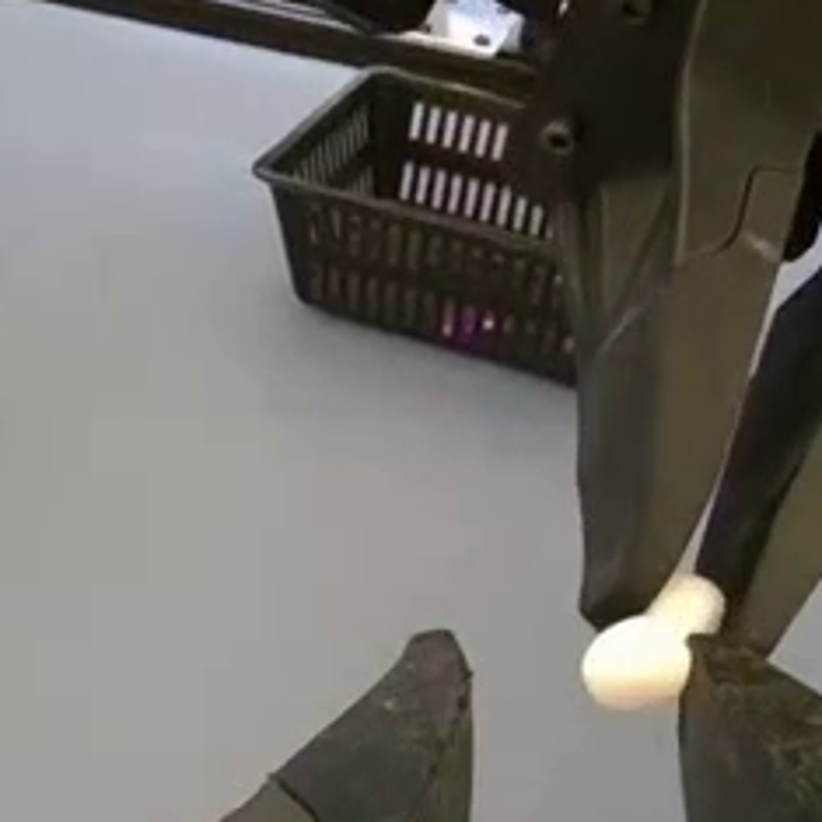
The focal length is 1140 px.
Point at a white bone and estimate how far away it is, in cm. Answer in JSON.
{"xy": [641, 648], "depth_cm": 10.9}
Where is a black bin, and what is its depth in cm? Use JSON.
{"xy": [414, 229], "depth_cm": 35.4}
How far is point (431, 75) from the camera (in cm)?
56.3
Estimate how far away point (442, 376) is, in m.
0.376
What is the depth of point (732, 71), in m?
0.125
